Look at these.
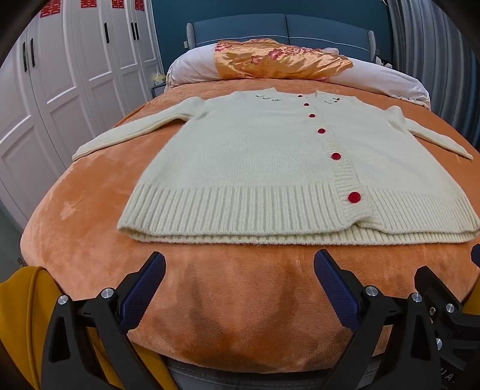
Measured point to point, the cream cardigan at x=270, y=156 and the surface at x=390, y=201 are 6.3 in apart.
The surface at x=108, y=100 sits 37.3 in from the camera.
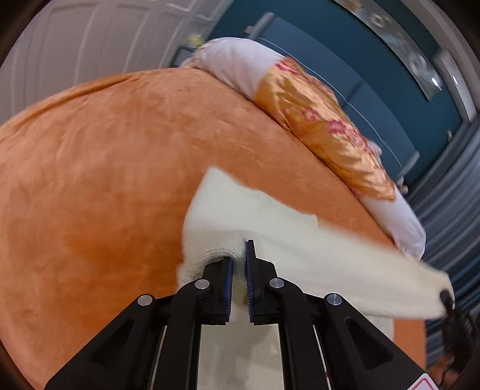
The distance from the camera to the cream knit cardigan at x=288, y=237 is 10.2 in.
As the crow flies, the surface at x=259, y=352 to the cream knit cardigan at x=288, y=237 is 6.5 in.
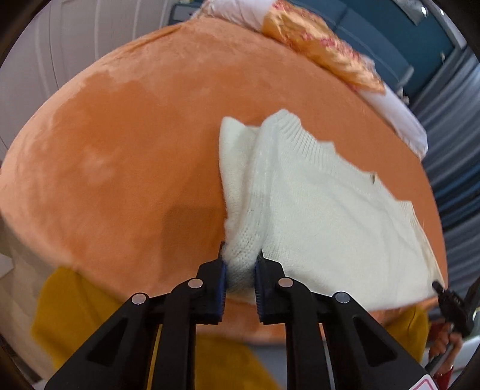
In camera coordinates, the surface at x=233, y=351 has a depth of 5.2 in.
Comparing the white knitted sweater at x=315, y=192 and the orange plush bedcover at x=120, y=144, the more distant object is the white knitted sweater.
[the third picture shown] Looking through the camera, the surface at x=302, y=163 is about 9.8 in away.
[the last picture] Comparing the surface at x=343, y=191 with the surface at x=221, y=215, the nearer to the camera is the surface at x=221, y=215.
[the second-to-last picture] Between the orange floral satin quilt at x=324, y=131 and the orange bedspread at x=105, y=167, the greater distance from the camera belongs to the orange floral satin quilt.
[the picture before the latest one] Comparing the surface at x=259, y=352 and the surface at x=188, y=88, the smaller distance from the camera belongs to the surface at x=259, y=352.
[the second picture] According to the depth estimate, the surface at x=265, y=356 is 5.4 in from the camera.
